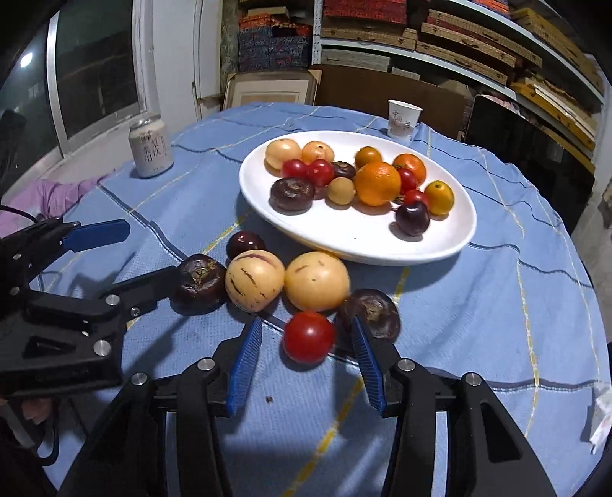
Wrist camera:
Query: Would you need to add to the white plate near (x=451, y=245)'s x-coordinate to reach the centre's x?
Result: No
Query: Once the photo is flipped top to bottom, which side of the frame holds the white plate near (x=451, y=245), left or right?
Result: Right
